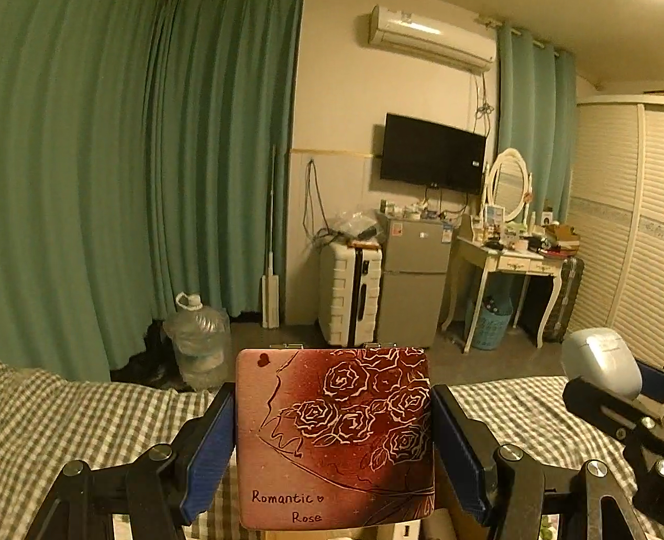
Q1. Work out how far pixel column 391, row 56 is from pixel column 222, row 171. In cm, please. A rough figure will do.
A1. 133 cm

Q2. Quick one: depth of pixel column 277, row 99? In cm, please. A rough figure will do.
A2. 180 cm

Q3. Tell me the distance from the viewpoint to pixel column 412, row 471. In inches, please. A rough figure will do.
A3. 4 in

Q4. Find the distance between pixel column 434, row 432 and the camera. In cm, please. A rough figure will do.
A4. 9 cm

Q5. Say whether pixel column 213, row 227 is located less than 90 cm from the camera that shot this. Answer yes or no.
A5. no

